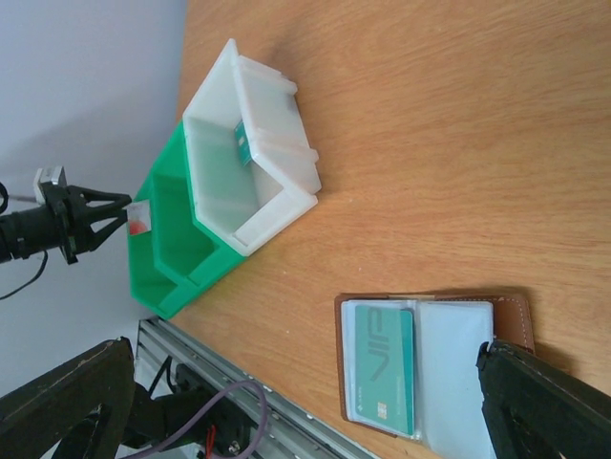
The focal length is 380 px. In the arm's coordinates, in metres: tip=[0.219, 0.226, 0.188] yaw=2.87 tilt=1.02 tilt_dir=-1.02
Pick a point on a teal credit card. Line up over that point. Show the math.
Teal credit card: pixel (385, 330)
Going straight down, the gripper lands at: (551, 321)
Error right in the picture ≈ -0.108 m
Error up in the picture ≈ -0.012 m
Picture right, in the arm's axes = (cos(yaw), sin(yaw)) = (cos(2.87), sin(2.87)) = (-0.963, 0.268)
Picture up, in the arm's axes = (-sin(yaw), cos(yaw)) = (-0.268, -0.963)
Move = error right × picture right + error up × picture up = -0.108 × (-0.963, 0.268) + (-0.012) × (-0.268, -0.963) = (0.107, -0.017) m
Goal = tip + move = (0.219, 0.226) + (0.107, -0.017) = (0.326, 0.209) m
Length of the move = √(0.107² + (-0.017)²) = 0.108 m
Lined up before moving (within 0.02 m)? 0.108 ≥ 0.02, so no
